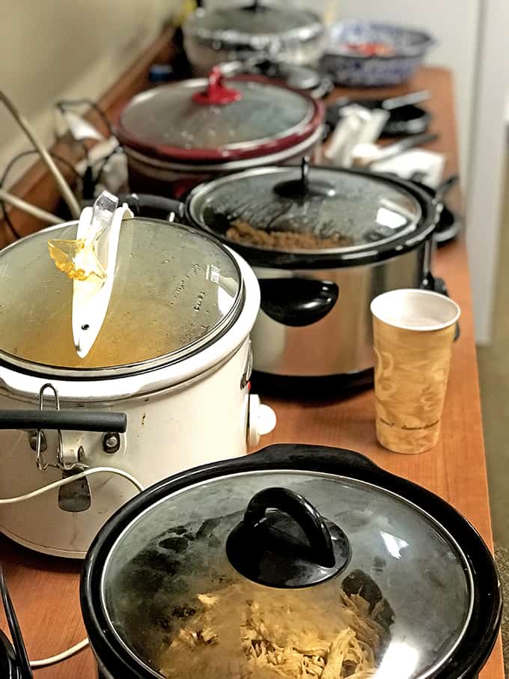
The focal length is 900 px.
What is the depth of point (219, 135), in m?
1.271
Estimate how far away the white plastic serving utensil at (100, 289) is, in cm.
78.6
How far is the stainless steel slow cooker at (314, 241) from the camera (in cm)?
101.4
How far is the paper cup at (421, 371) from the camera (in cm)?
94.8
